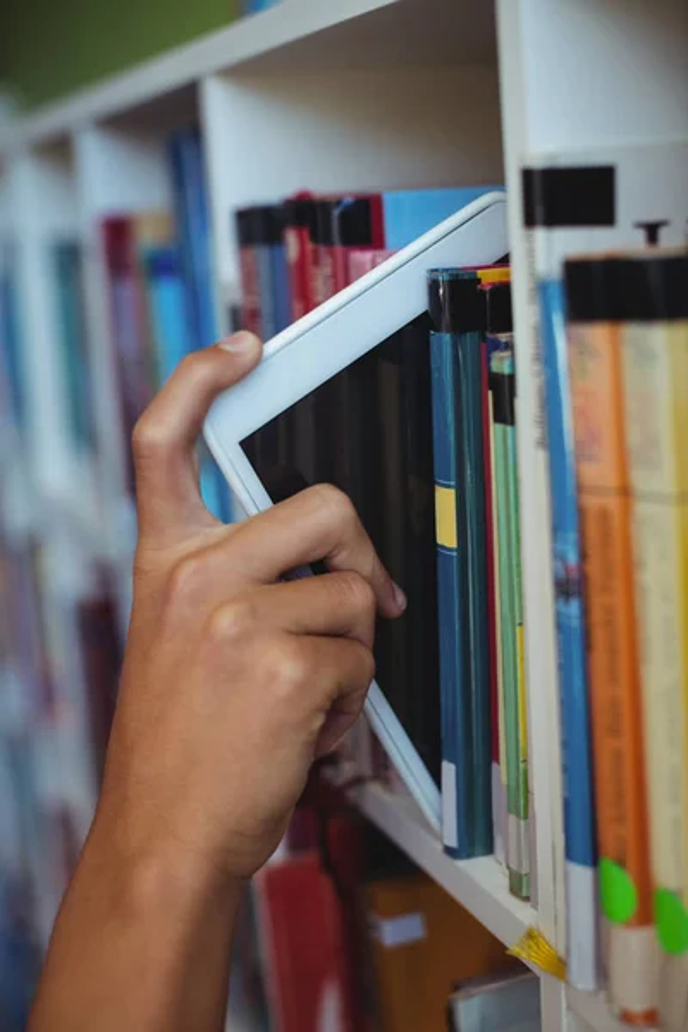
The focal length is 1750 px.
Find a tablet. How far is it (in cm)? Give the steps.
Location: (344, 441)
Endpoints: (360, 281), (437, 828)
Apparent span = sqrt((437 - 360)^2 + (828 - 281)^2) = 552 px
True span ≈ 20.4 cm
Depth = focal length * true span / apparent span = 1750 * 20.4 / 552 = 64.7 cm
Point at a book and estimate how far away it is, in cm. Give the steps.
Location: (613, 638)
Endpoints: (582, 262), (638, 1025)
Apparent span = sqrt((638 - 582)^2 + (1025 - 262)^2) = 765 px
True span ≈ 23.4 cm
Depth = focal length * true span / apparent span = 1750 * 23.4 / 765 = 53.5 cm
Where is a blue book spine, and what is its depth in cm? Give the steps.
Location: (570, 604)
Endpoints: (554, 279), (590, 981)
Apparent span = sqrt((590 - 554)^2 + (981 - 279)^2) = 703 px
True span ≈ 22.0 cm
Depth = focal length * true span / apparent span = 1750 * 22.0 / 703 = 54.8 cm
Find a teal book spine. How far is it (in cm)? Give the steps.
Location: (460, 554)
Endpoints: (454, 270), (470, 853)
Apparent span = sqrt((470 - 454)^2 + (853 - 270)^2) = 583 px
True span ≈ 21.0 cm
Depth = focal length * true span / apparent span = 1750 * 21.0 / 583 = 63.0 cm
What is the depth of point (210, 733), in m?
0.613
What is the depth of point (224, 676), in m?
0.614
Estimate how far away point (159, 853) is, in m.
0.621
